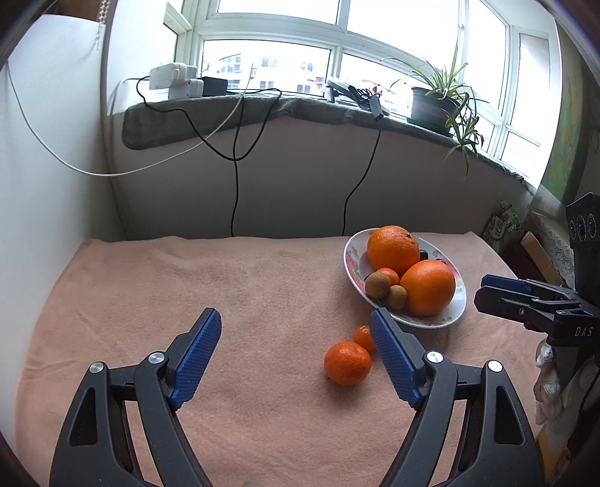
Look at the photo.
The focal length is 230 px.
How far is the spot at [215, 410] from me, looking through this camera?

Close to 14.4 centimetres.

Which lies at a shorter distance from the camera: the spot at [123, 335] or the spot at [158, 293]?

The closer one is the spot at [123, 335].

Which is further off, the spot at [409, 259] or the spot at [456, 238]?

Probably the spot at [456, 238].

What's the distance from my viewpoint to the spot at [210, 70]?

Close to 80.6 centimetres.

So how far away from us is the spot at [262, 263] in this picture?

Roughly 28.6 centimetres from the viewpoint.

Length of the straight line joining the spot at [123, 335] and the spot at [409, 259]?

Around 33.0 centimetres.

